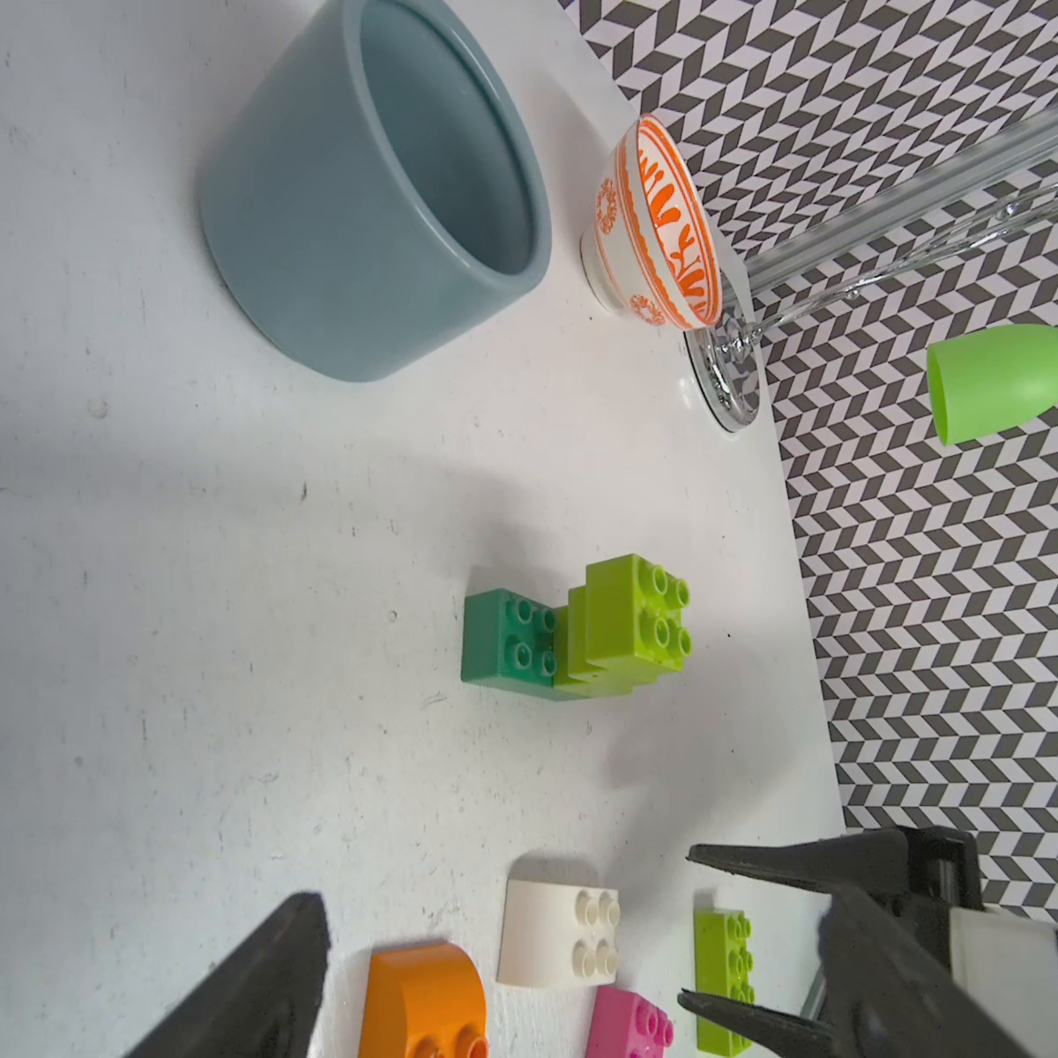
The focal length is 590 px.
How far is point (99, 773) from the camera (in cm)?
13.1
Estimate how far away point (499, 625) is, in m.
0.22
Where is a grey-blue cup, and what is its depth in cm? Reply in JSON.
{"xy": [373, 196], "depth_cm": 14.1}
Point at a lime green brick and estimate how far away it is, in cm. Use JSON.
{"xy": [637, 644], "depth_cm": 19.6}
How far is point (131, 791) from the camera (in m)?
0.14
